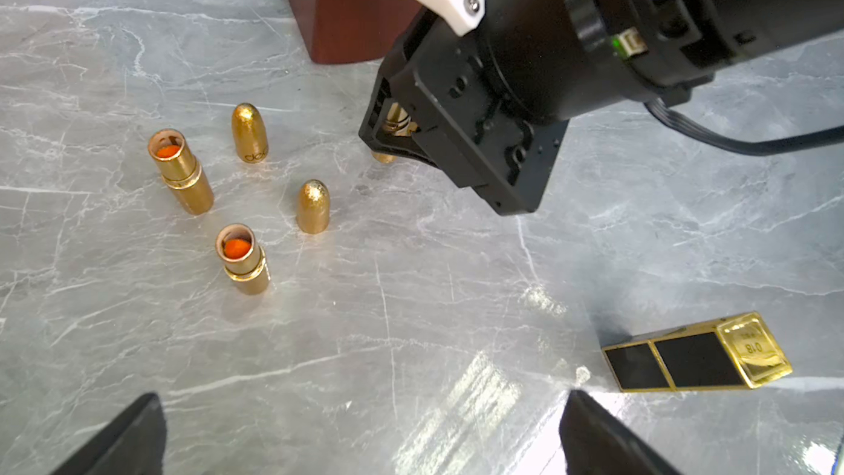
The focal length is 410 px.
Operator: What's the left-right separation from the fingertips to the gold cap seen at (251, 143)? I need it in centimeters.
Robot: 6.7 cm to the left.
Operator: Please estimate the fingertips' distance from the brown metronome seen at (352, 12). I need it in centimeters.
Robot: Approx. 22.5 cm.
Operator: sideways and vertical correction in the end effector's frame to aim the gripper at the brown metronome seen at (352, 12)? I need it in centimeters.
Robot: 0.9 cm to the left, 6.1 cm up.
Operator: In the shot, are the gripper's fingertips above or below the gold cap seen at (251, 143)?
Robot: Below.
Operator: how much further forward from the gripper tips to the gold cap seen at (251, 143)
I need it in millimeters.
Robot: Approx. 160 mm.
